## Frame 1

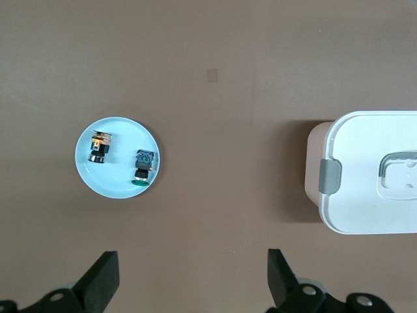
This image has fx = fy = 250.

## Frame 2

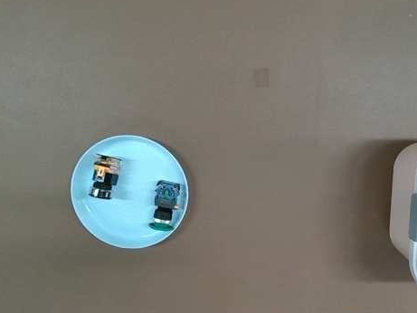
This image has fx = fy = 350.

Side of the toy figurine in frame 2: left.
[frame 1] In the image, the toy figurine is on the left.
